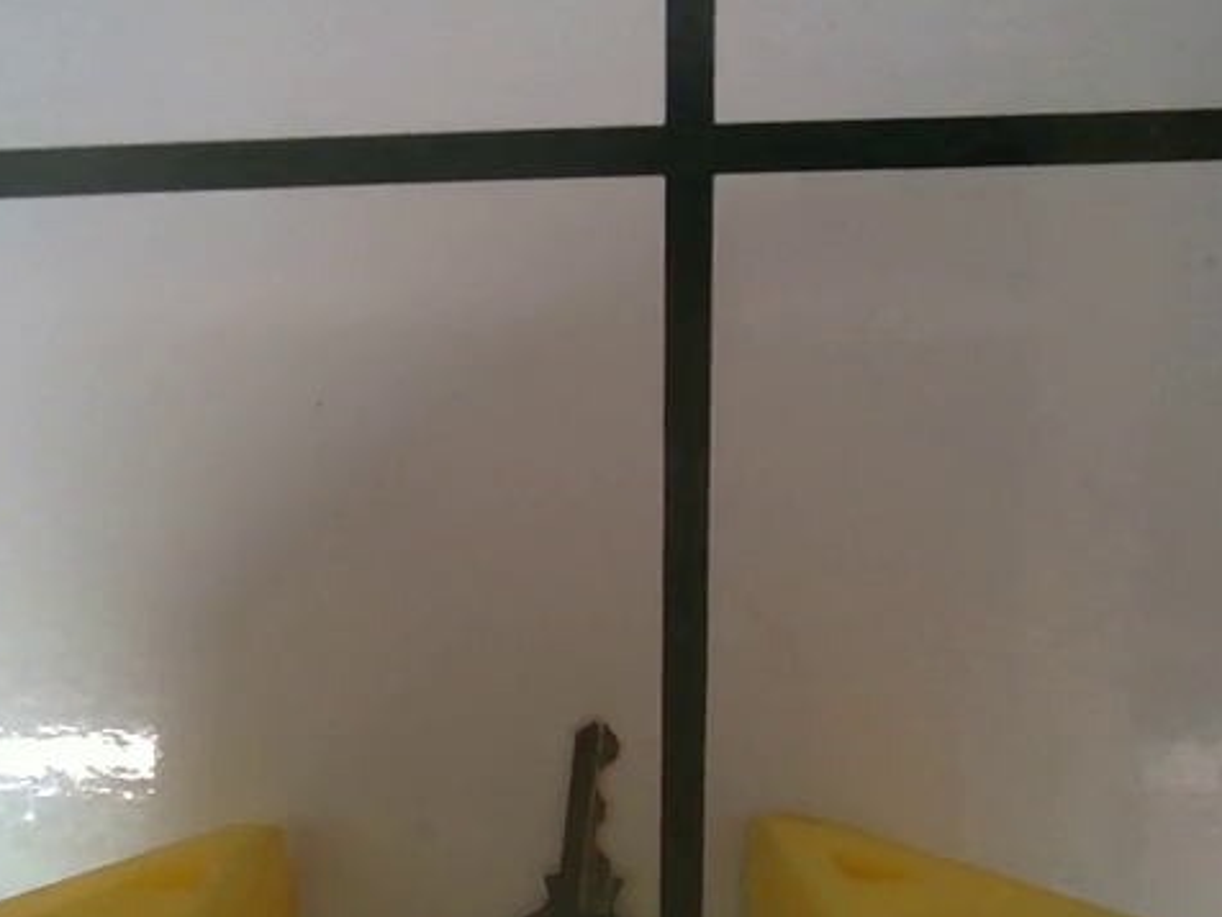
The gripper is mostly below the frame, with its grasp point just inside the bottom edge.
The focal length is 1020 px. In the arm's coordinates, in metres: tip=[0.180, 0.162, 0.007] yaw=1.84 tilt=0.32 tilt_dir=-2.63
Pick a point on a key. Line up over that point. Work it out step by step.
Key: at (576, 900)
Where the gripper would land: (515, 867)
Error right in the picture ≈ 0.005 m
Error up in the picture ≈ -0.004 m
Picture right, in the arm's axes = (cos(yaw), sin(yaw)) = (cos(1.84), sin(1.84)) = (-0.266, 0.964)
Picture up, in the arm's axes = (-sin(yaw), cos(yaw)) = (-0.964, -0.266)
Move = error right × picture right + error up × picture up = 0.005 × (-0.266, 0.964) + (-0.004) × (-0.964, -0.266) = (0.003, 0.006) m
New position = tip + move = (0.180, 0.162) + (0.003, 0.006) = (0.183, 0.168) m
Distance to move = √(0.003² + 0.006²) = 0.007 m
Already lined up (within 0.02 m)? 0.007 < 0.02, so yes
